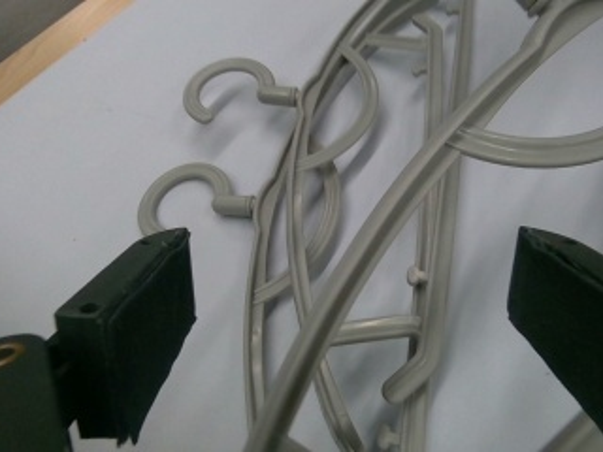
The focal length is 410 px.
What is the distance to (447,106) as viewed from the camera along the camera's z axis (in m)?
0.28

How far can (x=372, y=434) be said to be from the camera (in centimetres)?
19.1

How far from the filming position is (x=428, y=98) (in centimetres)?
26.7

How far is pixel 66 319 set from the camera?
64 millimetres

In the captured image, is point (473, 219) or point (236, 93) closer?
point (473, 219)

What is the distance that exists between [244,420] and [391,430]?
7.2 centimetres

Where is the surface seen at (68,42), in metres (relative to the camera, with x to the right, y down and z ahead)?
(-0.235, -0.186, 0.415)

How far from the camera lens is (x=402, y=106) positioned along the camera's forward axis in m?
0.29

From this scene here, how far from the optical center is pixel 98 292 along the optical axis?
0.231 feet

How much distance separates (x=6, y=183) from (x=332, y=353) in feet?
0.89

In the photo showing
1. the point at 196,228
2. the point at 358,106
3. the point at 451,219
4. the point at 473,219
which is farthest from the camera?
the point at 358,106

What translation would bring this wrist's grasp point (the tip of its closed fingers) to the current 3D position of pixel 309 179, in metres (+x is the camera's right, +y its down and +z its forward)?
(-0.006, -0.038, 0.154)

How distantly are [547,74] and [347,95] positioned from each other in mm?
141

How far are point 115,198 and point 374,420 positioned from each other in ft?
0.71

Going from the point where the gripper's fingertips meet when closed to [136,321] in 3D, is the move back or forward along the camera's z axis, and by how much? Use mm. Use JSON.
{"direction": "back", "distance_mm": 41}

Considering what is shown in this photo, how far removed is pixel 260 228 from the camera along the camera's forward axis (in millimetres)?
245

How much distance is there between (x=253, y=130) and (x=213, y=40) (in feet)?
0.39

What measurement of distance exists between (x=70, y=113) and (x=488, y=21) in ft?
1.13

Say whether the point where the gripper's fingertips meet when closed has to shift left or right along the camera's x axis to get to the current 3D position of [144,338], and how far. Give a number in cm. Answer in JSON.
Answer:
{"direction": "left", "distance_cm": 4.1}

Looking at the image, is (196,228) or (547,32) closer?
(547,32)

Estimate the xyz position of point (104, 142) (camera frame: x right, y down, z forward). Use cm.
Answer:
(-15.0, -6.4, 31.3)

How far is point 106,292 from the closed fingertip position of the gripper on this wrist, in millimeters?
63

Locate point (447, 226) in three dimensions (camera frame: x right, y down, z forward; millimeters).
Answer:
(75, 0, 209)

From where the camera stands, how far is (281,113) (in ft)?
0.99

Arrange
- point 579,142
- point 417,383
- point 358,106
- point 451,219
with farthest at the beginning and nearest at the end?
point 358,106 → point 451,219 → point 417,383 → point 579,142

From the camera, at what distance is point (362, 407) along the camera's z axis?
0.645ft

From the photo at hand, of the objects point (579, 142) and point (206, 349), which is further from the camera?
point (206, 349)
